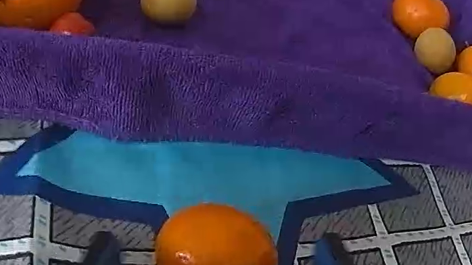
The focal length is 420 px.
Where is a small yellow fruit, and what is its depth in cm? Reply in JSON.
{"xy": [169, 2], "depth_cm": 18.1}
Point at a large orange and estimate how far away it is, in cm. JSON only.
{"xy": [214, 252], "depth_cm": 11.0}
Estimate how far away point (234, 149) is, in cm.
16.3
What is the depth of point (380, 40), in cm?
22.9
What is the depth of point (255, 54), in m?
0.195
